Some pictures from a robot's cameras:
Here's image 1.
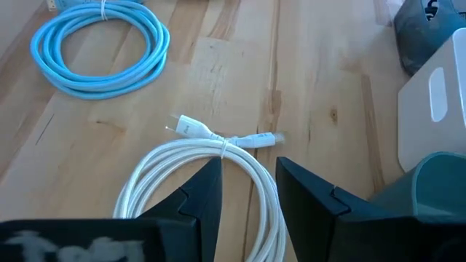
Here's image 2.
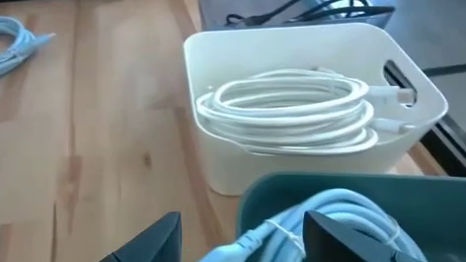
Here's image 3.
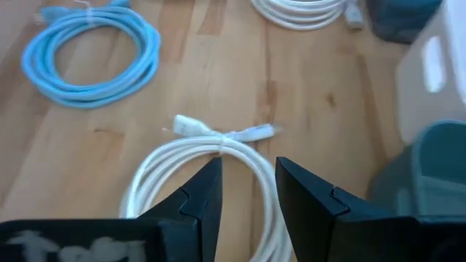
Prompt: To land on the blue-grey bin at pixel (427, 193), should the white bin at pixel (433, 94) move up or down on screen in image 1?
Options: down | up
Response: down

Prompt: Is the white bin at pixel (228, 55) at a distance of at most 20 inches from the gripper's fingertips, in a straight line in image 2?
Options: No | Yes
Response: Yes

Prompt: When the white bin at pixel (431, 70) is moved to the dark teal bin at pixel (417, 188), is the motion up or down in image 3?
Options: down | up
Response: down

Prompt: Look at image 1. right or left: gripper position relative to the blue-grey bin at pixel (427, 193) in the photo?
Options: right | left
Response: left

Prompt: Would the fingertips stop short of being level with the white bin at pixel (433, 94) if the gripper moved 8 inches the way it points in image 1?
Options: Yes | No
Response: No

